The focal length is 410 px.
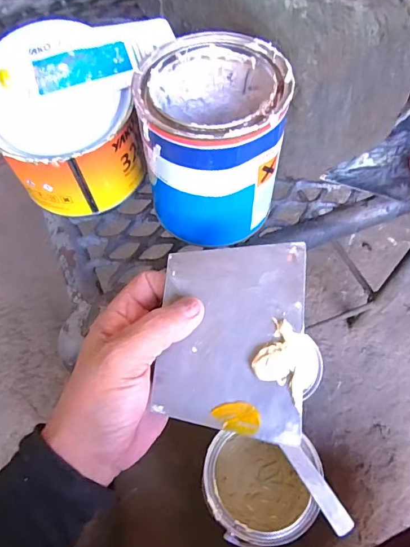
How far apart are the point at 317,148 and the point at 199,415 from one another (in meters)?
0.246

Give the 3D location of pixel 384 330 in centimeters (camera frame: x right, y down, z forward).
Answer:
(35.6, 11.4, 82.3)

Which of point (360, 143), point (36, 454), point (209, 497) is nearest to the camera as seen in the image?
point (36, 454)

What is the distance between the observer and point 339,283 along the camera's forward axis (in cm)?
87.4

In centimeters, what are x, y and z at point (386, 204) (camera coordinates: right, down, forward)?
(16.1, -6.0, 37.2)

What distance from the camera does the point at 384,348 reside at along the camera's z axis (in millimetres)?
807

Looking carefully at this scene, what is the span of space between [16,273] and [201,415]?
2.494 feet

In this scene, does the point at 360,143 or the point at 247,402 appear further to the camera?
the point at 360,143

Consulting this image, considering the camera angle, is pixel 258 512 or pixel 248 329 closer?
pixel 248 329

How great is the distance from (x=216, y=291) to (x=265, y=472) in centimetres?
55.3

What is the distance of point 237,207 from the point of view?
328 mm

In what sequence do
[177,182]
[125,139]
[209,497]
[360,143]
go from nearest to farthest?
1. [177,182]
2. [125,139]
3. [360,143]
4. [209,497]

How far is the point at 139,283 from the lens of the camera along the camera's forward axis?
280 millimetres

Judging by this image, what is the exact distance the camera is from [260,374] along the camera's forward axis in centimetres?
24.0

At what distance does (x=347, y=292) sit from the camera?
87.0cm

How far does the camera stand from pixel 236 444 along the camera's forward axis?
714 millimetres

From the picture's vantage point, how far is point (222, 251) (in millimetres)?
272

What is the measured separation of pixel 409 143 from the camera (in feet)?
1.349

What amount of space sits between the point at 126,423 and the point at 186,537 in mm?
533

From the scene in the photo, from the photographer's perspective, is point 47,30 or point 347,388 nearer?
point 47,30

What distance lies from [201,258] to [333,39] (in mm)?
172

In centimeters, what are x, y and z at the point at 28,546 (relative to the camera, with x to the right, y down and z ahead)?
(-9.7, 15.0, 22.1)

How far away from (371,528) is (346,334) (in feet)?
1.089
